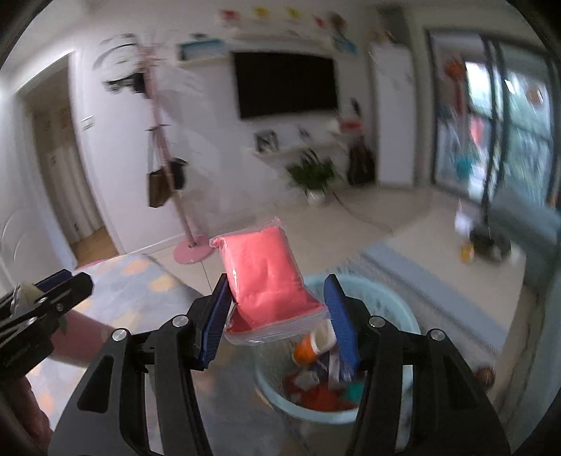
### Please tell me the depth of the pale blue perforated plastic basket seen at (385, 301) as seen from the camera. In inches, please.
13.1 inches.

### How far from the camera would you say the surface at (135, 78) is in inches?
36.8 inches.

### what is distance between the pale blue perforated plastic basket seen at (385, 301) and the surface at (351, 232)
In inches, please.
54.4 inches.

### Which is closer: the surface at (328, 405), the surface at (123, 121)?
The surface at (328, 405).

### Is the surface at (226, 186) located more distant from the camera compared to the surface at (177, 400)? Return a boolean.
True

